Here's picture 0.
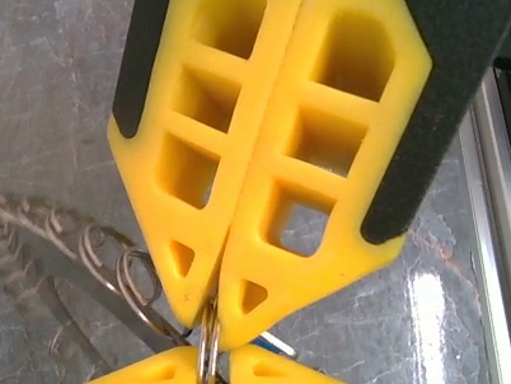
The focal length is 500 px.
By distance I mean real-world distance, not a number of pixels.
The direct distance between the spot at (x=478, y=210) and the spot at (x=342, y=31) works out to 255 mm.
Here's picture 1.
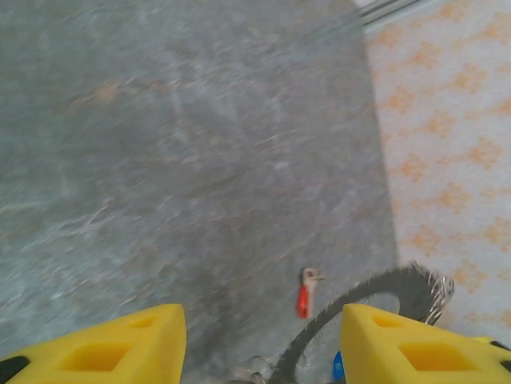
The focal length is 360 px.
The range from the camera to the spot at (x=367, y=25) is 762 mm.
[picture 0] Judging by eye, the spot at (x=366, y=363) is 250 mm from the camera.
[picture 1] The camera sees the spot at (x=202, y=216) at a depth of 292 mm.
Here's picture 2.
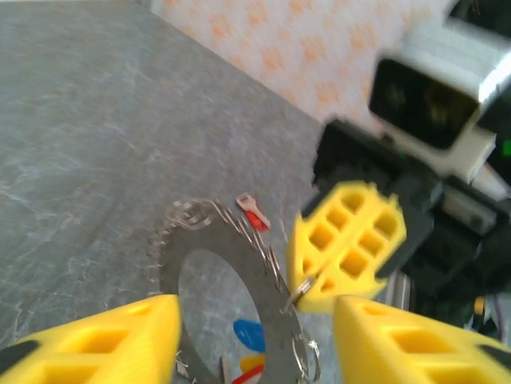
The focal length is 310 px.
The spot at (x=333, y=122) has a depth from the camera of 175 mm.
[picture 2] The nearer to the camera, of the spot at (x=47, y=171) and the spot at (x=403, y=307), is the spot at (x=47, y=171).
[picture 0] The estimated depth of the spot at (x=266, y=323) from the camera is 84 mm.
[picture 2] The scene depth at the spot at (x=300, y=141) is 556 mm.
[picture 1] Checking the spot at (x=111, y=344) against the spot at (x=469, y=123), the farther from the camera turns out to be the spot at (x=469, y=123).
